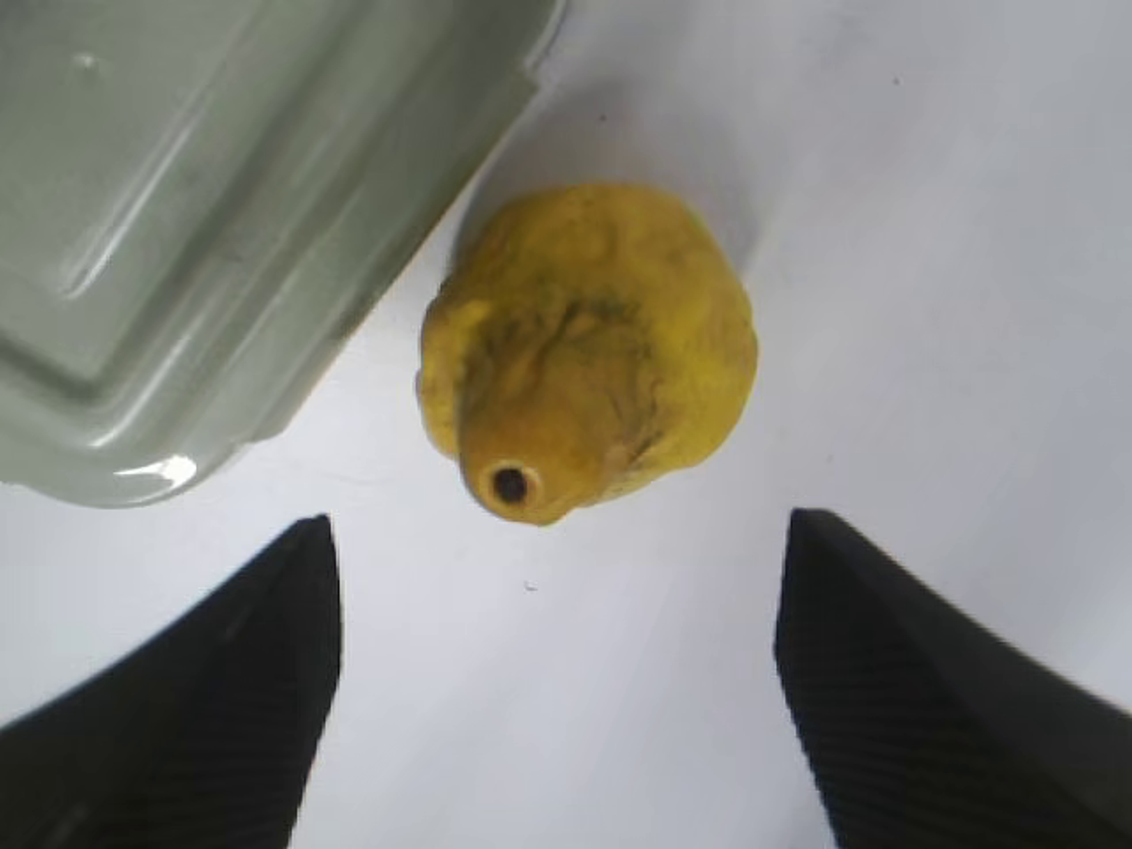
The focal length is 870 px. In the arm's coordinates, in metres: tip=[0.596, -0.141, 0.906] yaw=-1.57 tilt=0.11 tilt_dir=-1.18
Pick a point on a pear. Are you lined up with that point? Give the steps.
Pear: at (595, 354)
Going straight down, the gripper lands at: (549, 517)
Gap right in the picture ≈ 0.010 m
Gap up in the picture ≈ 0.020 m
Picture right, in the arm's axes = (cos(yaw), sin(yaw)) = (cos(-1.57), sin(-1.57)) = (0.001, -1.000)
Picture up, in the arm's axes = (-sin(yaw), cos(yaw)) = (1.000, 0.001)
Move = gap right × picture right + gap up × picture up = 0.010 × (0.001, -1.000) + 0.020 × (1.000, 0.001) = (0.020, -0.010) m
Goal = tip + move = (0.596, -0.141) + (0.020, -0.010) = (0.616, -0.151) m
Distance to move = √(0.020² + (-0.010)²) = 0.022 m
Lined up (within 0.02 m)? 0.022 ≥ 0.02, so no
